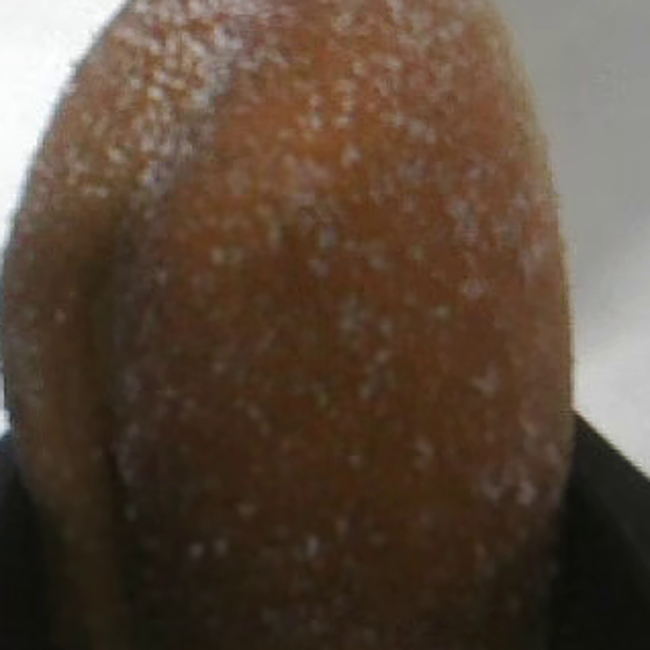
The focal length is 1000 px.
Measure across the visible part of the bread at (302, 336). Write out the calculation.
True size: about 5.5 cm
Edge pixels: (1, 336), (569, 336)
Size in pixels = 569 - 1 = 568 px
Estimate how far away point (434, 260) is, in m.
0.08
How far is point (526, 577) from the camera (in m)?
0.09
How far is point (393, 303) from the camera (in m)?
0.08
